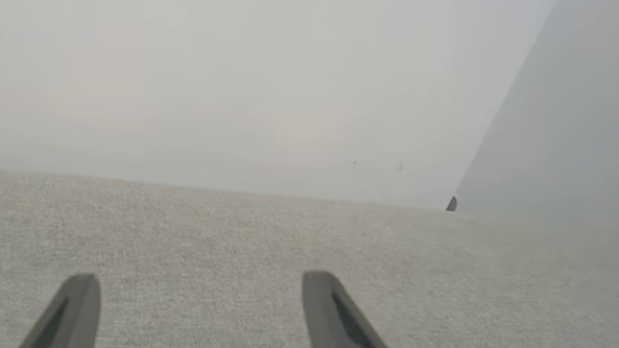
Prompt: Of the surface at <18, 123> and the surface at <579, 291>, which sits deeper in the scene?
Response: the surface at <18, 123>

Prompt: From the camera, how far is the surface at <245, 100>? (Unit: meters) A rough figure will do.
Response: ~0.55 meters

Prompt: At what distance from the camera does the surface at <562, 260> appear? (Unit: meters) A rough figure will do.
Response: ~0.35 meters

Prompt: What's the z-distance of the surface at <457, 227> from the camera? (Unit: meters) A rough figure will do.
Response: ~0.36 meters

